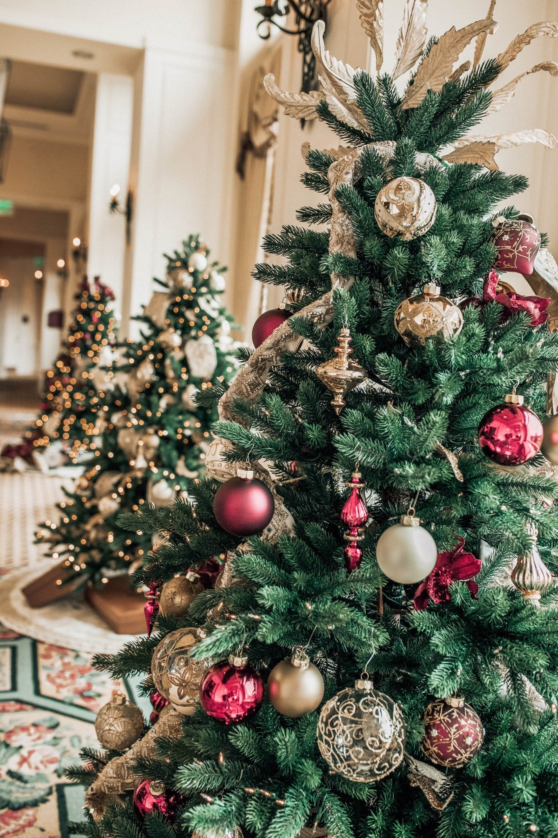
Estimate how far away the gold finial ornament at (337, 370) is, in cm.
85.6
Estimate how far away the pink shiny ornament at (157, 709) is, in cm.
113.7
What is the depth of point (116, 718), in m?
1.201
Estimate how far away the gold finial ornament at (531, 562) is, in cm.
80.3
